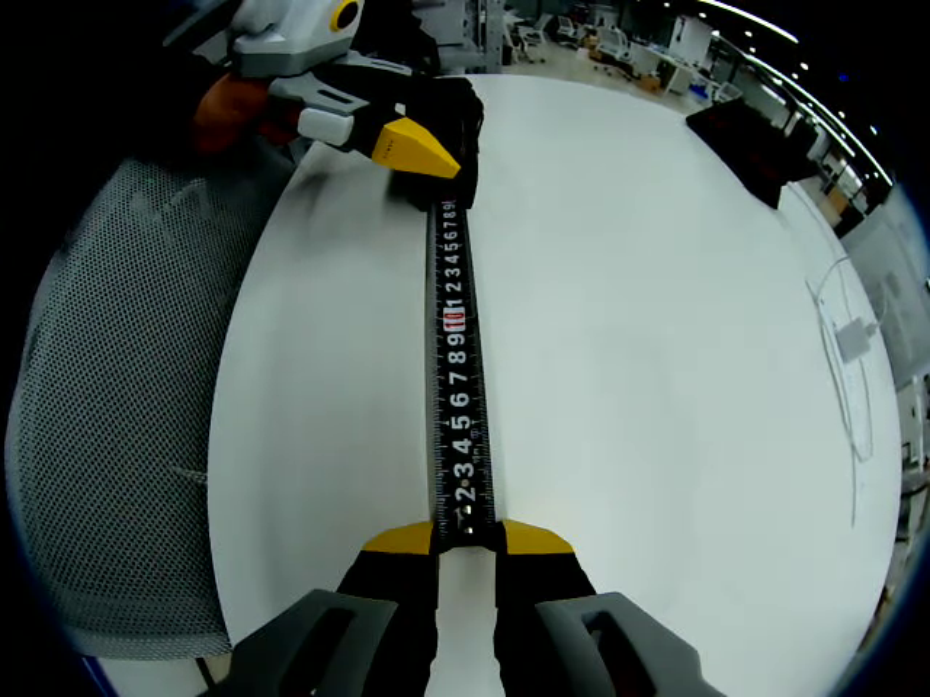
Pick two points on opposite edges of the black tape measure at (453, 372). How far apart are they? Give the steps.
True size ~ 2.1 cm
Edge pixels: (431, 374), (483, 371)
Size in pixels = sqrt((483 - 431)**2 + (374 - 371)**2) = 52 px
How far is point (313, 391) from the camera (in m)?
0.148
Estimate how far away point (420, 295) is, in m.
0.164
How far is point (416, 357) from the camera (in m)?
0.152
